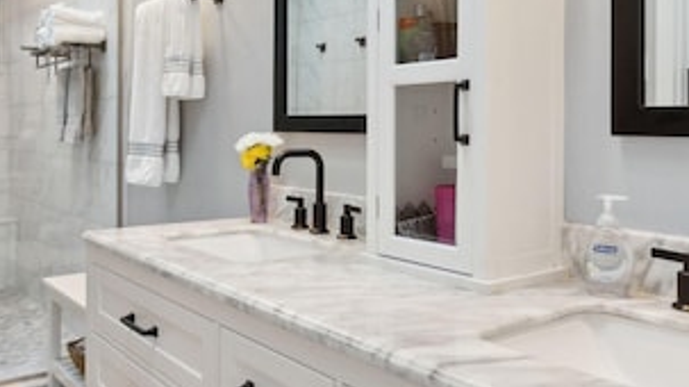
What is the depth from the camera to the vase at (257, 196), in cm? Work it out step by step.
Opposite edges: (258, 164), (258, 223)
Real size parallel to the image plane ≈ 17.5 cm
Apparent size = 223 − 164 = 59 px
Focal length ≈ 700 px
Distance from the camera = focal length × real size ÷ apparent size = 700 × 17.5 ÷ 59 = 207.6 cm
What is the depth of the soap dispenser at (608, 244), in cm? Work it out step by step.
Opposite edges: (615, 194), (605, 292)
Real size parallel to the image plane ≈ 16.4 cm
Apparent size = √((615 − 605)² + (292 − 194)²) = 99 px
Distance from the camera = focal length × real size ÷ apparent size = 700 × 16.4 ÷ 99 = 116.0 cm
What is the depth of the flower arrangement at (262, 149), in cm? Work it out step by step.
Opposite edges: (238, 160), (283, 139)
Real size parallel to the image plane ≈ 14.4 cm
Apparent size = √((283 − 238)² + (160 − 139)²) = 50 px
Distance from the camera = focal length × real size ÷ apparent size = 700 × 14.4 ÷ 50 = 201.6 cm
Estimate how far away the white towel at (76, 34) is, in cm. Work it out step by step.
Opposite edges: (37, 36), (107, 33)
Real size parallel to the image plane ≈ 33.0 cm
Apparent size = √((107 − 37)² + (36 − 33)²) = 70 px
Distance from the camera = focal length × real size ÷ apparent size = 700 × 33.0 ÷ 70 = 330.0 cm
